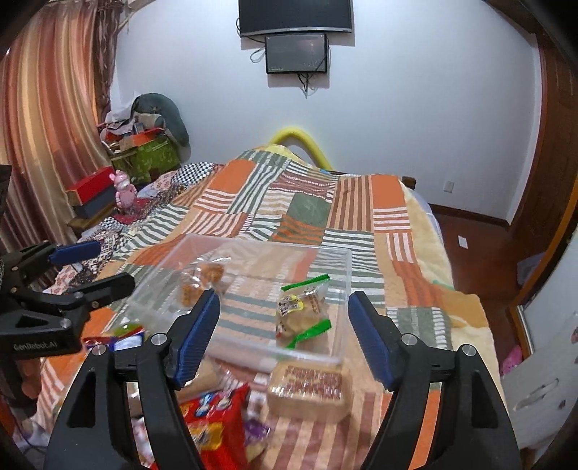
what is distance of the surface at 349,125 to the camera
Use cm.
Approx. 132 centimeters

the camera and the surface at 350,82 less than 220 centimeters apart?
Yep

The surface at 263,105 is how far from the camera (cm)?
Approx. 134 centimeters

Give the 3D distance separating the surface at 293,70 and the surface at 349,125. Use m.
Approx. 0.52 meters

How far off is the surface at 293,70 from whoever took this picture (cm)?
Approx. 109 centimeters

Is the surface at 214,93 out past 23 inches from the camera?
Yep

